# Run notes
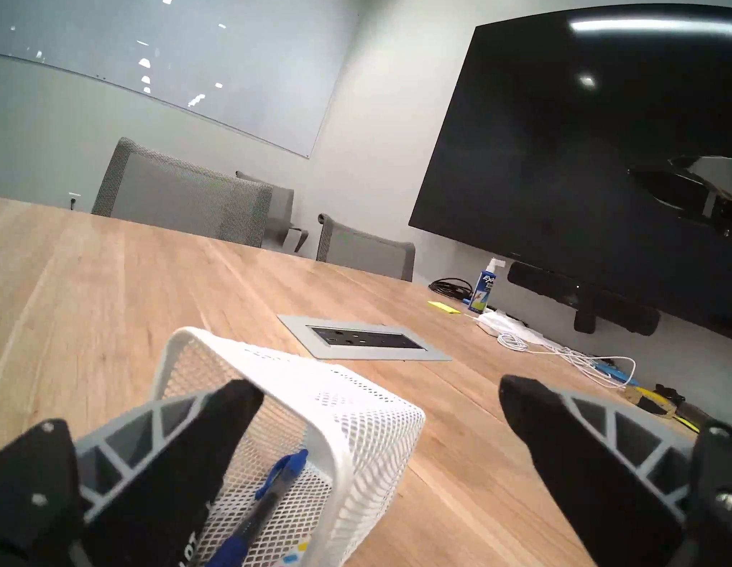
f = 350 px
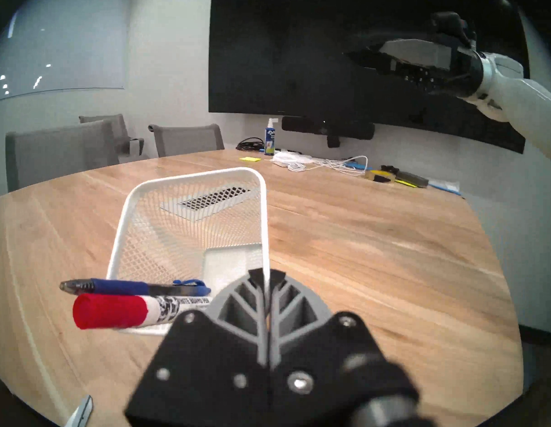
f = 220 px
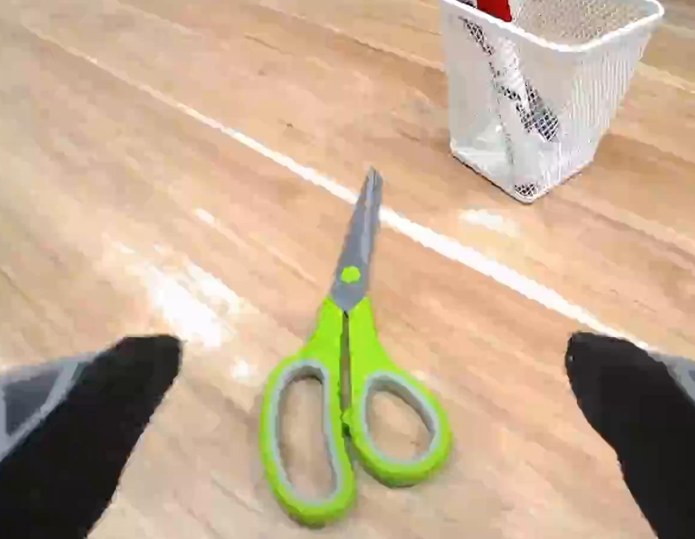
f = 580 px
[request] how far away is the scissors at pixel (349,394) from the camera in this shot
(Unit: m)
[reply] 0.258 meters from the camera.
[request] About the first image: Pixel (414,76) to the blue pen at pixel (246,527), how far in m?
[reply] That's roughly 2.177 meters.
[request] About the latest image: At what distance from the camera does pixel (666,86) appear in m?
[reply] 0.427 meters or so.
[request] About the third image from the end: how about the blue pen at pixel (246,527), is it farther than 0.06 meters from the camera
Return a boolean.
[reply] True
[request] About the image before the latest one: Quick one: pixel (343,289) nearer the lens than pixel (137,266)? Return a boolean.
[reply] False
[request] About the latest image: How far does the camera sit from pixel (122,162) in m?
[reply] Depth: 0.376 meters.
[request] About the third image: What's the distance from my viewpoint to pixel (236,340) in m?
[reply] Around 0.282 meters.
